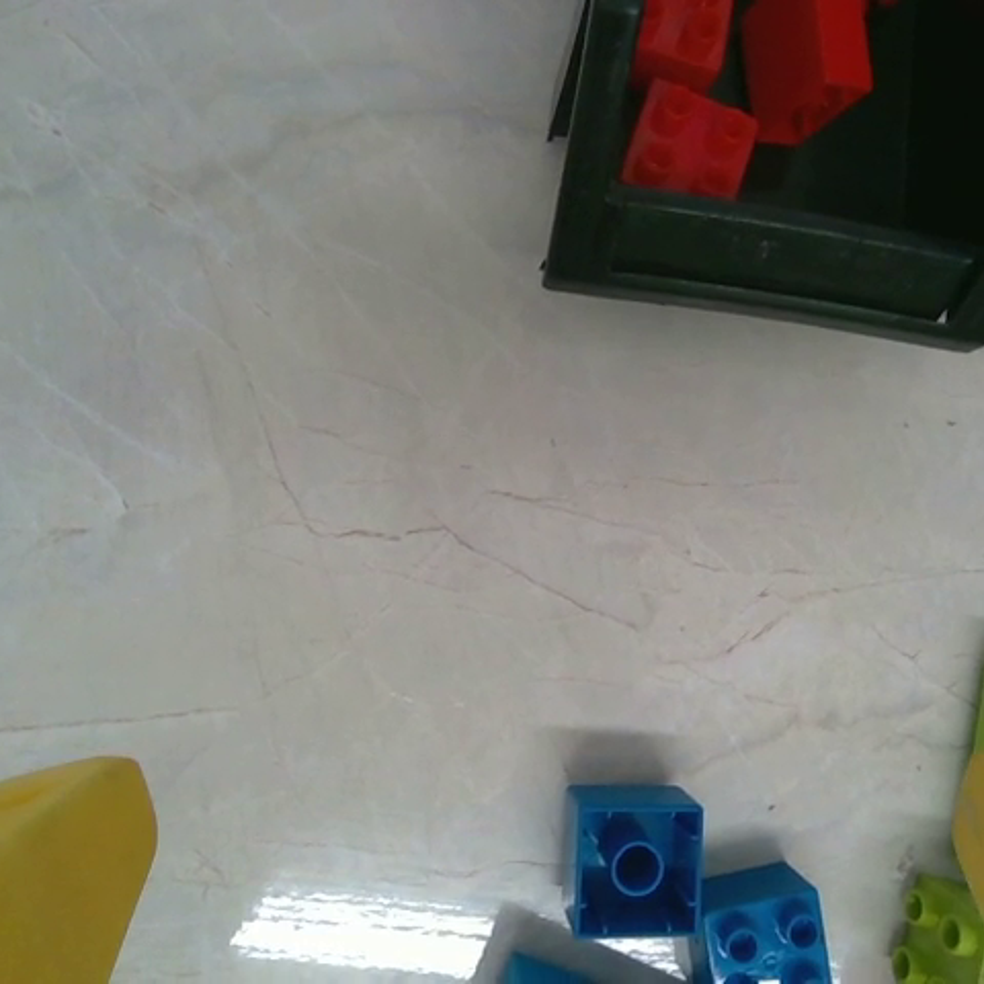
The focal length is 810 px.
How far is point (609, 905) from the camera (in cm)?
19.8
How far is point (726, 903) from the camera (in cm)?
20.6
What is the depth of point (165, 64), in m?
0.217
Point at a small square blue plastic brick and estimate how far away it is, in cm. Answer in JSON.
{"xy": [632, 835], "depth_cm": 19.9}
